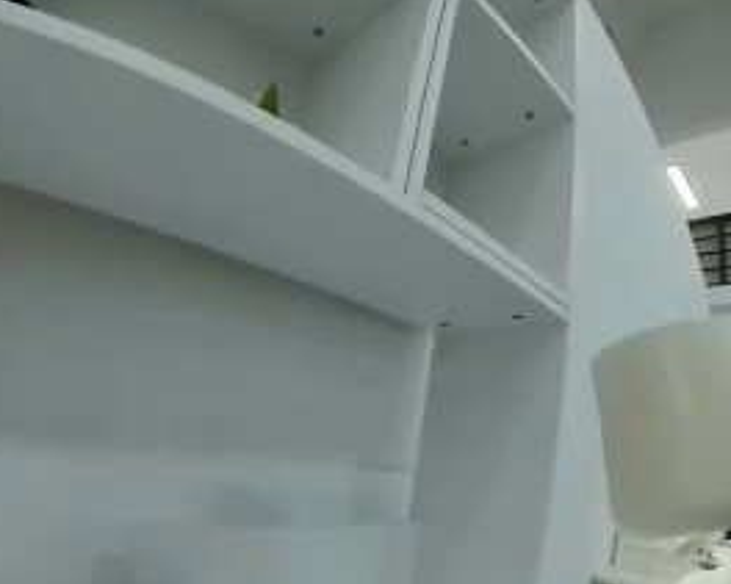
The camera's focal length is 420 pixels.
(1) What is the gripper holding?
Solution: Nothing that can be seen
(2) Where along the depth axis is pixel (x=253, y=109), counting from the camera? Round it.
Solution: 11 inches
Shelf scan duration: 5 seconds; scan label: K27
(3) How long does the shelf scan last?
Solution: The shelf scan lasts 5 seconds.
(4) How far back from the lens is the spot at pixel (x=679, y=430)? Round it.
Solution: 6 inches
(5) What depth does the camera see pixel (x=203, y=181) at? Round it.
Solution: 14 inches
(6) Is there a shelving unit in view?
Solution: Yes, a shelving unit fills much of the view.
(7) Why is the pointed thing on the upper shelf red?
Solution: It's green, not red
